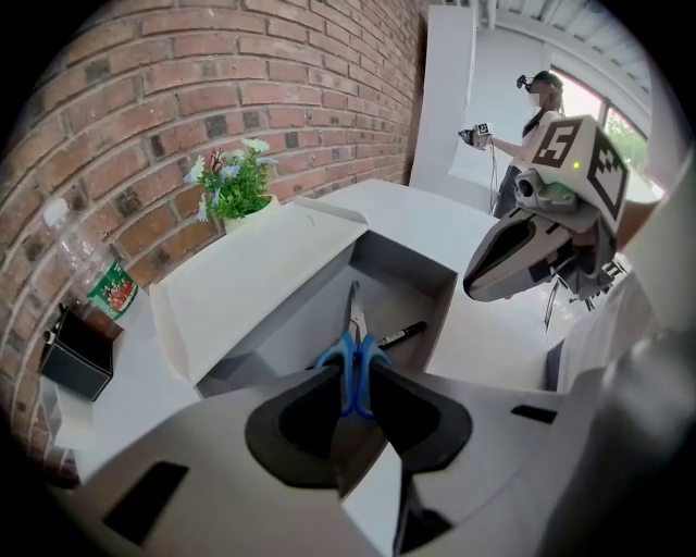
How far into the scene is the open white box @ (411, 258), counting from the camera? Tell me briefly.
I'd estimate 7.5 in.

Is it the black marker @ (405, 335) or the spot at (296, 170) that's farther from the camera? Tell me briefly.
I'd go with the spot at (296, 170).

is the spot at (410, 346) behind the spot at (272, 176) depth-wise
No.

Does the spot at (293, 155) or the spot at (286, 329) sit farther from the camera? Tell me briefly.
The farther one is the spot at (293, 155).

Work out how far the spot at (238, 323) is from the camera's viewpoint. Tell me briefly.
Estimated at 4.2 in.

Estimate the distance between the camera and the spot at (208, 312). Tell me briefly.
Maybe 4.3 in.

